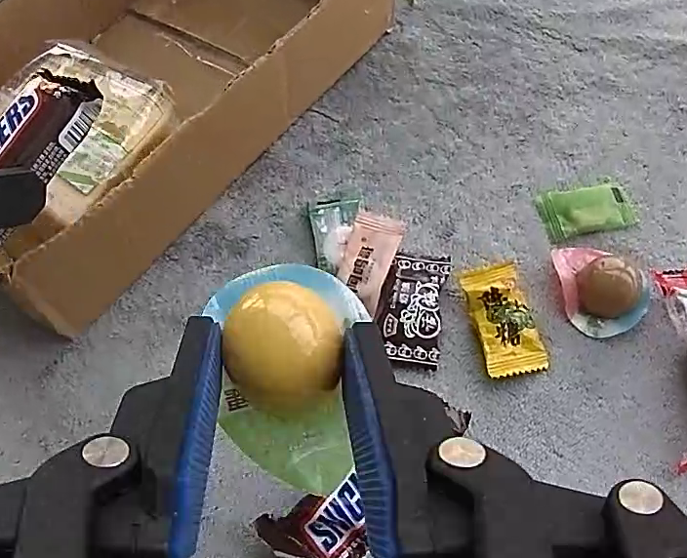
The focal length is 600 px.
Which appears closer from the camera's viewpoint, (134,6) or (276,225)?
(276,225)

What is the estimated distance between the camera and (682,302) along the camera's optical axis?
217 mm

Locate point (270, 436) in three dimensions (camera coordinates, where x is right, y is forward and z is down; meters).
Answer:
(-0.017, 0.147, 0.040)

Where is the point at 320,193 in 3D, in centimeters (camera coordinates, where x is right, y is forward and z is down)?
(-1.1, 27.7, -4.0)

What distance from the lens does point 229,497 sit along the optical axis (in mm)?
217

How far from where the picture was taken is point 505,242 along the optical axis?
260 mm

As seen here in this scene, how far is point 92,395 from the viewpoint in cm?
23.8

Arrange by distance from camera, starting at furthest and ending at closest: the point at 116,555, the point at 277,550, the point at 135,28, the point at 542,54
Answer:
1. the point at 135,28
2. the point at 542,54
3. the point at 277,550
4. the point at 116,555

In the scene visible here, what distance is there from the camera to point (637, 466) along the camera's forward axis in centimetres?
21.1

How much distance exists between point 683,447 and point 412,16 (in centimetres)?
27.4

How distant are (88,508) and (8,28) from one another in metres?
0.323

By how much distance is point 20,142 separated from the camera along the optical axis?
0.170 m

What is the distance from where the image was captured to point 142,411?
0.299 feet

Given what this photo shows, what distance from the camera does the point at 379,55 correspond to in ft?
1.040

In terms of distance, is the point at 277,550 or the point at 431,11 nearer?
the point at 277,550

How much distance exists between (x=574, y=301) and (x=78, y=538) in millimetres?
221

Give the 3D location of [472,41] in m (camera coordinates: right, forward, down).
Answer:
(0.076, 0.318, -0.132)

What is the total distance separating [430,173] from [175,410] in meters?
0.212

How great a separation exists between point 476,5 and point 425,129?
0.349ft

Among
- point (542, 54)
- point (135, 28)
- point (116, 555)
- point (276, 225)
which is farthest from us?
point (135, 28)

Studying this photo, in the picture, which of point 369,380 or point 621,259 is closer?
point 369,380

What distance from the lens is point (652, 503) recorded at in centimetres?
7.1
